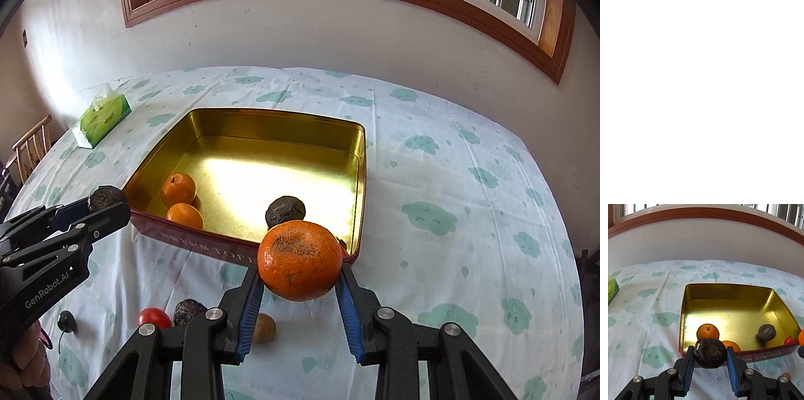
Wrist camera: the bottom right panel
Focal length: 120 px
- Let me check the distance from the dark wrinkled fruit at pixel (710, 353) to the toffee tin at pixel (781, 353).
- 16.4 cm
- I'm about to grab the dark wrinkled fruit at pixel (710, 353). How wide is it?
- 3.1 cm
